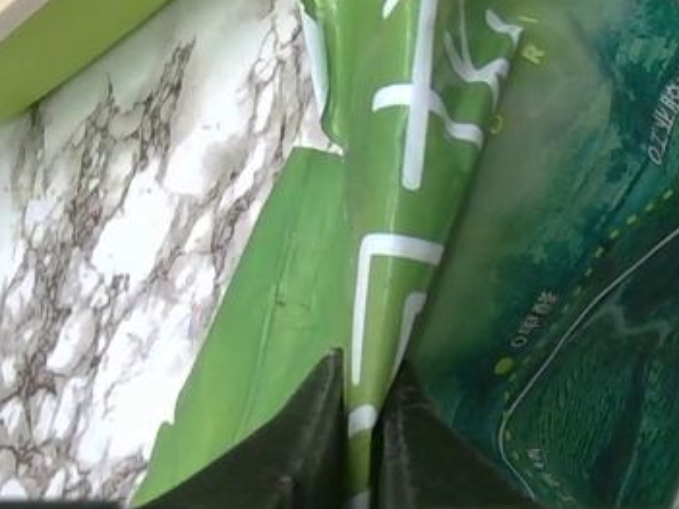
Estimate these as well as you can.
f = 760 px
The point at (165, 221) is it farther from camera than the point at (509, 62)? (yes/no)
yes
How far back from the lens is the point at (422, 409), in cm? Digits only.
11.3
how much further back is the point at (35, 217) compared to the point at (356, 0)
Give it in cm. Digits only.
29.5
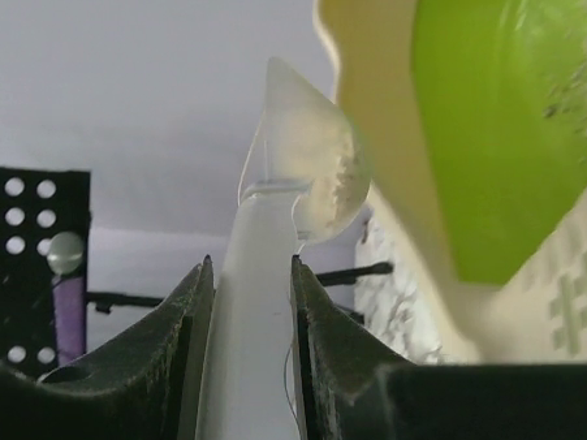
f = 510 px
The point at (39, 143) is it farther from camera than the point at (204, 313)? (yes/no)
yes
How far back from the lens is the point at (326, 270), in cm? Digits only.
97.4
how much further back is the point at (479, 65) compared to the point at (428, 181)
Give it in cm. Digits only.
6.8
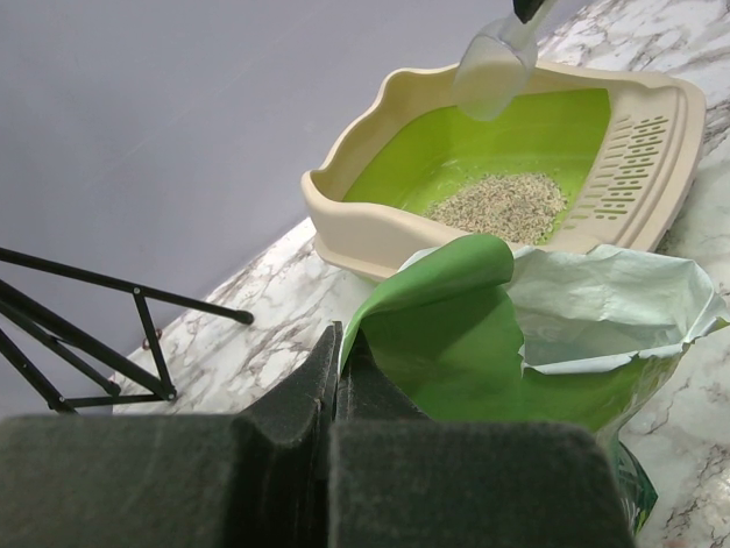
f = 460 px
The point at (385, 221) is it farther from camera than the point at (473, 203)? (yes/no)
no
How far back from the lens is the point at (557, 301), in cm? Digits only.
21.3
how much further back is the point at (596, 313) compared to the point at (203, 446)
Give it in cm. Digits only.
17.7
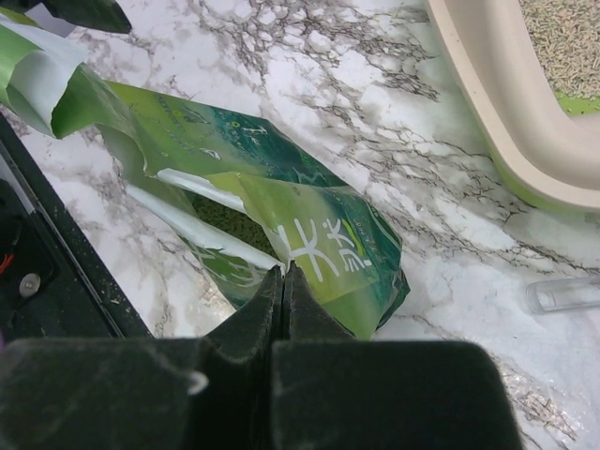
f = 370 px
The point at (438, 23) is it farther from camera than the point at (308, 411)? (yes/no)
yes
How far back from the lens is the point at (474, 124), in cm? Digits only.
35.7
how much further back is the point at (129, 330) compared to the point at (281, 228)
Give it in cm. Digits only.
22.5
